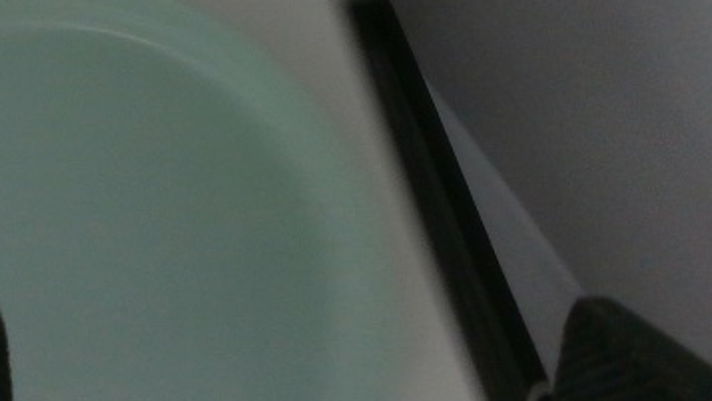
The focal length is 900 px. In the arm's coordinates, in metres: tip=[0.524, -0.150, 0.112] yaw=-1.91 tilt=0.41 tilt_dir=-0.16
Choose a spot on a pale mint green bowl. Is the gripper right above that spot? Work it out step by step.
Pale mint green bowl: at (32, 142)
Going straight down, the gripper lands at: (290, 272)
Error right in the image ≈ -0.069 m
Error up in the image ≈ 0.034 m
Image right, in the arm's axes = (cos(yaw), sin(yaw)) = (cos(-1.91), sin(-1.91)) = (-0.333, -0.943)
Image up, in the arm's axes = (-sin(yaw), cos(yaw)) = (0.943, -0.333)
Move = error right × image right + error up × image up = -0.069 × (-0.333, -0.943) + 0.034 × (0.943, -0.333) = (0.055, 0.054) m
New position = tip + move = (0.524, -0.150) + (0.055, 0.054) = (0.579, -0.096) m
Distance to move = √(0.055² + 0.054²) = 0.077 m
Lined up (within 0.02 m)? 0.077 ≥ 0.02, so no
